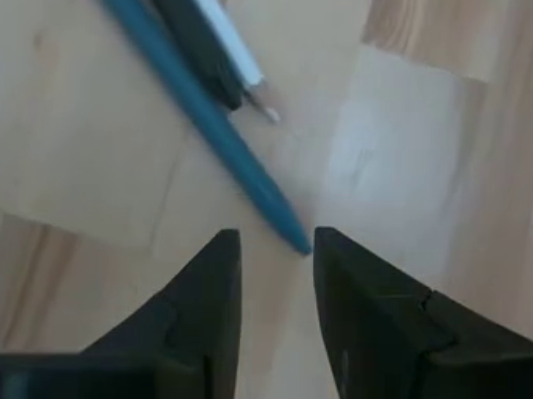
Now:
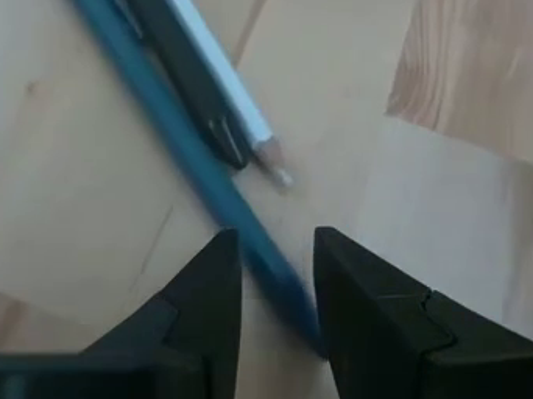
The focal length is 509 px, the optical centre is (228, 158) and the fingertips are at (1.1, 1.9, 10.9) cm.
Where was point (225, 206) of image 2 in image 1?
[224, 142]
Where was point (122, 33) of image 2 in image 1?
out of view
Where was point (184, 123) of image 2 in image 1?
[181, 65]
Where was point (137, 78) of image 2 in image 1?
[131, 21]
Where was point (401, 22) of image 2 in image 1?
out of view
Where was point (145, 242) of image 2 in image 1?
[161, 176]
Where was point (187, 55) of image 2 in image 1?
[180, 0]
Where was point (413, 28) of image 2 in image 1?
out of view
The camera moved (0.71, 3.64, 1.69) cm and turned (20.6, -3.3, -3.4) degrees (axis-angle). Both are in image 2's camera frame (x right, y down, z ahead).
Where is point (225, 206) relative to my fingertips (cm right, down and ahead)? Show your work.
In image 1: (224, 142)
Lens distortion: small
Without the rotation = (224, 142) rotated by (-20.6, 3.3, 3.4) degrees = (250, 332)
Disparity in y = 332 - 206 = 126 px
Pixels from centre = 332 - 158 = 174 px
Depth = (focal length * move down - pixels from centre * move ahead) / disparity = (509 * 3.64 - 174 * 1.69) / 126 = (1852.76 - 294.06) / 126 = 1558.7 / 126 = 12.4 cm
Right of the camera = (x - centre x) * depth / focal length = (225 - 228) * 12.4 / 509 = -0.1 cm
Down from the camera = (y - centre y) * depth / focal length = (206 - 158) * 12.4 / 509 = 1.2 cm
Offset = (right, down, depth) - fingertips = (-0.1, 1.2, 12.4) - (1.1, 1.9, 10.9) = (-1.2, -0.7, 1.5) cm
Between the fingers? no
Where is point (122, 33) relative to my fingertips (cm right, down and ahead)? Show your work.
In image 1: out of view, so can't triangulate
Estimated depth: about 14.0 cm
Right of the camera = (x - centre x) * depth / focal length = (122 - 228) * 14.0 / 509 = -2.9 cm
Down from the camera = (y - centre y) * depth / focal length = (33 - 158) * 14.0 / 509 = -3.4 cm
Offset = (right, down, depth) - fingertips = (-2.9, -3.4, 14.0) - (1.1, 1.9, 10.9) = (-4.0, -5.3, 3.1) cm
Between the fingers? no
